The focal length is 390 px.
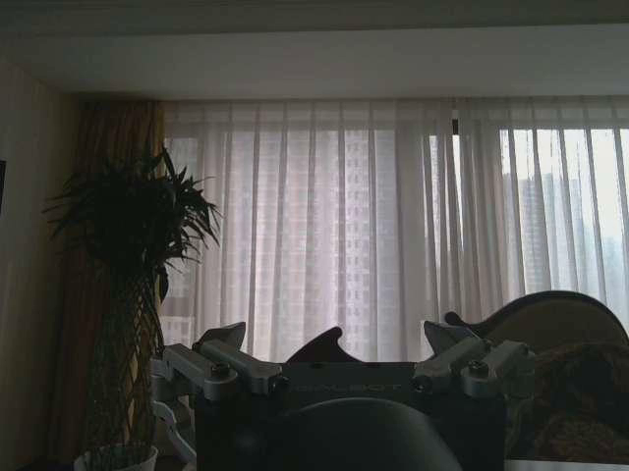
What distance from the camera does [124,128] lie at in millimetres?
2487

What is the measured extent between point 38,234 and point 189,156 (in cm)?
99.8

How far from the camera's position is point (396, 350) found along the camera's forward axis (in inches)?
93.62

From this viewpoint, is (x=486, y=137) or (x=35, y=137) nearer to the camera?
(x=35, y=137)

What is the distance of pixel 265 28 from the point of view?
174.4 cm

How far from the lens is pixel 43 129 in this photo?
2212mm

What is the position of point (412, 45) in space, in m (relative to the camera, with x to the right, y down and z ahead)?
(0.467, -0.939, 1.845)

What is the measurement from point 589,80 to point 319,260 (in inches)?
74.01

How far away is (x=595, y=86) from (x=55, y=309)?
11.440 ft

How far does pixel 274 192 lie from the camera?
2552mm

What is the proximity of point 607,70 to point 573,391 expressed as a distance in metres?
1.721

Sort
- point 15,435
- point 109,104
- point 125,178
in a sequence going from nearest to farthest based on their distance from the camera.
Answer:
point 125,178 < point 15,435 < point 109,104

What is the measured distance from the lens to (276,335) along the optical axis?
2.425m

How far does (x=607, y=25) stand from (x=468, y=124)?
951mm

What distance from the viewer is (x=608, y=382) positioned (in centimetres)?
146.6

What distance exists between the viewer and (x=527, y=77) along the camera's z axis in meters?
2.157

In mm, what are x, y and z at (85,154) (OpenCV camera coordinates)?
(-1471, -555, 2470)

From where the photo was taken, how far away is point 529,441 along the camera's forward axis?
1385mm

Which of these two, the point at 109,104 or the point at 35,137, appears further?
the point at 109,104

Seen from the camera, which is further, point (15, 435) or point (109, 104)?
point (109, 104)

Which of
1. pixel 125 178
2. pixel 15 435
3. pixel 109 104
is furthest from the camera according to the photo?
pixel 109 104

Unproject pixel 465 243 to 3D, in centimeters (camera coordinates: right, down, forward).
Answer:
(96.0, 2.0, 246.2)

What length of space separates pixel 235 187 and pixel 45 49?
120.4cm
